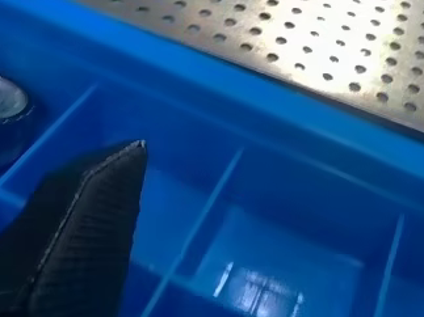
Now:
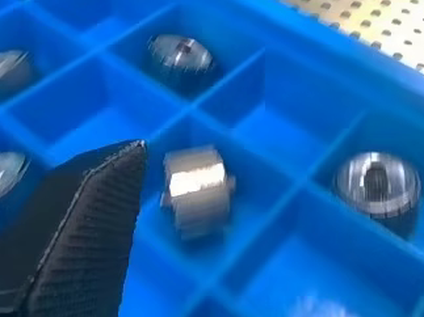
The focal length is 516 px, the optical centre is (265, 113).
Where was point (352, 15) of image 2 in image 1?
[207, 11]
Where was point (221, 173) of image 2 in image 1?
hidden
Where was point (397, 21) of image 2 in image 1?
[259, 14]
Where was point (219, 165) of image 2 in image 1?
hidden
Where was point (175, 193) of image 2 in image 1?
out of view
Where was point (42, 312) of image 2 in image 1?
on the gripper
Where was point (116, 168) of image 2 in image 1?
on the gripper
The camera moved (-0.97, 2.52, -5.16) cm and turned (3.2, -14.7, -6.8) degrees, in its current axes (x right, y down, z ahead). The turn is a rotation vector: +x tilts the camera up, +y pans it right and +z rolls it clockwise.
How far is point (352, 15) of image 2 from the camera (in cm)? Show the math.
Same point in image 1: (207, 11)
Lens distortion: small
Corrected for the turn = (207, 11) rotated by (-3.2, 14.7, 6.8) degrees = (351, 42)
Disparity in y = 42 - 15 = 27 px
Pixels from centre = 42 - 113 = -71 px
Depth = (focal length * move down - pixels from centre * move ahead) / disparity = (516 * 2.52 - (-71) * (-5.16)) / 27 = (1300.32 - 366.36) / 27 = 933.96 / 27 = 34.6 cm
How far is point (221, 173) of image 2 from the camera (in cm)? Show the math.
Same point in image 1: hidden, so can't triangulate
Depth ~ 19.9 cm
